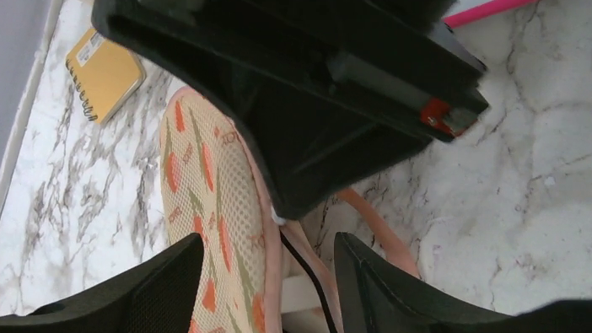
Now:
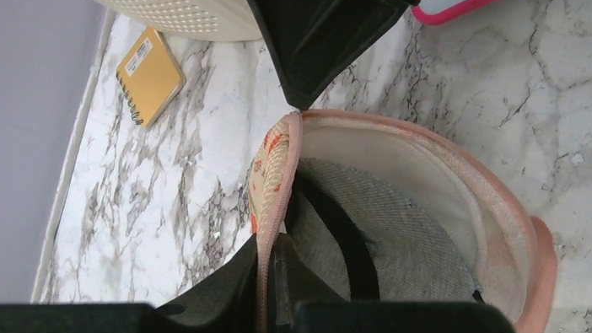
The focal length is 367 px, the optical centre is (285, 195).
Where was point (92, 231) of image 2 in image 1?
[37, 235]
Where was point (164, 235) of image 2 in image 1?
[120, 242]
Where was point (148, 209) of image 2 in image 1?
[102, 213]
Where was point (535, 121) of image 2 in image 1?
[511, 142]
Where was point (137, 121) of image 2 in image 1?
[91, 117]
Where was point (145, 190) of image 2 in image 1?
[99, 192]
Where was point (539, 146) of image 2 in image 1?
[513, 166]
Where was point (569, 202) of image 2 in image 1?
[541, 224]
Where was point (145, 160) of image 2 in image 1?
[99, 160]
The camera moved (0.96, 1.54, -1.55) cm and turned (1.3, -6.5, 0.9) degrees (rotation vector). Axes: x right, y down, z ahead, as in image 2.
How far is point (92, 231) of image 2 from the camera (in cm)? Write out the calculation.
In image 1: (37, 235)
Lens distortion: small
Corrected for the turn = (37, 235) rotated by (-1.3, 6.5, -0.9) degrees = (94, 244)
Shift in y = 244 - 231 = 13 px
Pixels from centre = 244 - 195 = 49 px
Depth = (focal length * move down - pixels from centre * move ahead) / shift = (367 * 1.54 - 49 * (-1.55)) / 13 = (565.18 - (-75.95)) / 13 = 641.13 / 13 = 49.3 cm
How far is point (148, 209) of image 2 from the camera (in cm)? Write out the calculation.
In image 1: (102, 213)
Lens distortion: small
Corrected for the turn = (102, 213) rotated by (-1.3, 6.5, -0.9) degrees = (152, 223)
Shift in y = 223 - 209 = 14 px
Pixels from centre = 223 - 195 = 28 px
Depth = (focal length * move down - pixels from centre * move ahead) / shift = (367 * 1.54 - 28 * (-1.55)) / 14 = (565.18 - (-43.4)) / 14 = 608.58 / 14 = 43.5 cm
